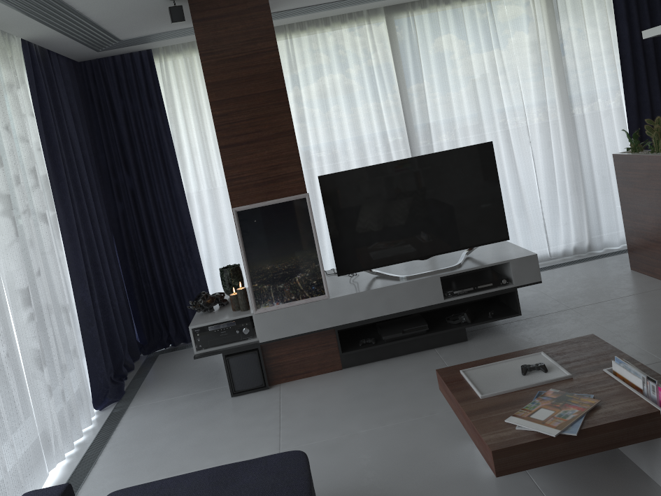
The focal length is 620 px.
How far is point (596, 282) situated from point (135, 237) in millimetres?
3835

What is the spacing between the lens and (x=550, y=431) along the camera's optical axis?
228cm

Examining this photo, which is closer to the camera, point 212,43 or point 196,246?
point 212,43

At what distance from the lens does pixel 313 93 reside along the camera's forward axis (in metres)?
5.41

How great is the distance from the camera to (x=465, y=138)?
18.1ft

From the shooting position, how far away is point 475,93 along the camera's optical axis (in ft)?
17.8

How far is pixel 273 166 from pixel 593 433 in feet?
8.01

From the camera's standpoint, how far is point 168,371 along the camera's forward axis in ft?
16.1

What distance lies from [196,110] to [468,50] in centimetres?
246

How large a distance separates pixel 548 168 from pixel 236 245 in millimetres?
2917

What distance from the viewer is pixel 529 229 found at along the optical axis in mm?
5672

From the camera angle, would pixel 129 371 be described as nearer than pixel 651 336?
No

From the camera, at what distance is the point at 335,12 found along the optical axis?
506 cm

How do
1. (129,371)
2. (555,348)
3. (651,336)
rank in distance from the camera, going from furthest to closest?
(129,371) → (651,336) → (555,348)

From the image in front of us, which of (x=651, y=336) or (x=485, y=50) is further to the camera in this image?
(x=485, y=50)

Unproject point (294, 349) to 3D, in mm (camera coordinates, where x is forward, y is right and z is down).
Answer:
(4171, -235, 663)

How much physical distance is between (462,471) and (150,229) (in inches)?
139

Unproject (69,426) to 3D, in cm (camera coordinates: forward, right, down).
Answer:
(381, -155, 105)

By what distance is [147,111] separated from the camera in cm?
519

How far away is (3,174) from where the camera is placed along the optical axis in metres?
3.39

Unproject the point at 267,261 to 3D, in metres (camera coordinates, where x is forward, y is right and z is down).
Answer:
(4.04, -0.41, 0.09)

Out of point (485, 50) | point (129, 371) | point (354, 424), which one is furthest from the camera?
point (485, 50)

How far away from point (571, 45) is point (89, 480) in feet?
16.5
